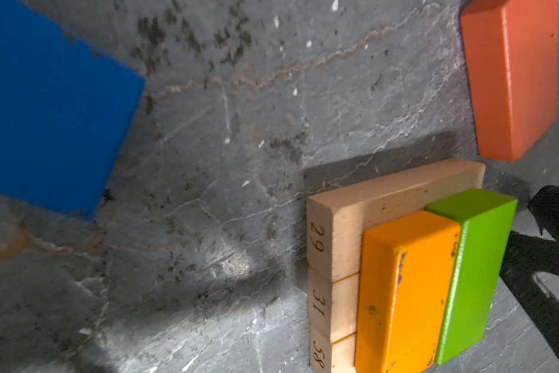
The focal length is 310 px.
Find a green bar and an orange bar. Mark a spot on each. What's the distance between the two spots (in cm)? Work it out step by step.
Green bar: pixel (474, 274), depth ≈ 11.0 cm
Orange bar: pixel (403, 293), depth ≈ 9.6 cm
Difference across the image ≈ 3.2 cm
Depth difference = 11.0 - 9.6 = 1.4 cm
Distance = √(difference across the image² + depth difference²) = √(3.2² + 1.4²) = 3.5 cm
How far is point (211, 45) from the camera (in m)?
0.077
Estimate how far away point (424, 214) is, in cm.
10.6
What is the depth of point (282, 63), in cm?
8.6
